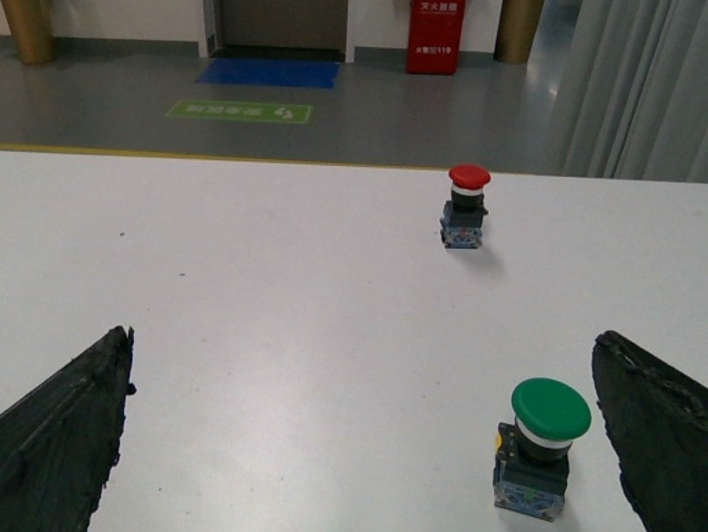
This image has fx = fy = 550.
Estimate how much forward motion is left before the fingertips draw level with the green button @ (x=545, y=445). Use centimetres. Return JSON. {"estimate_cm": 8.8}
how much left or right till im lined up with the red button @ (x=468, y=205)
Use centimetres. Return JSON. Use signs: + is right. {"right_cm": 13.7}
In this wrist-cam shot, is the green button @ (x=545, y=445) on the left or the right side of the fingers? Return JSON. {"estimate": "right"}
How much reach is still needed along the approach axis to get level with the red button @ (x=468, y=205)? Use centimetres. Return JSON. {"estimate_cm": 36.6}
